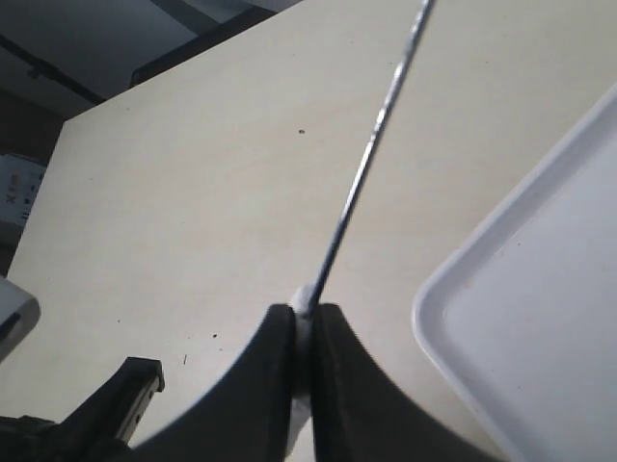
Query: Camera-to-point at (221, 36) range? (in m)
Result: 1.105 m
Query: How far is the point at (511, 291) from where the picture was taken? (in m)
Result: 0.280 m
Query: Out of the point at (417, 107) and the point at (15, 148), which is closer in?
Result: the point at (417, 107)
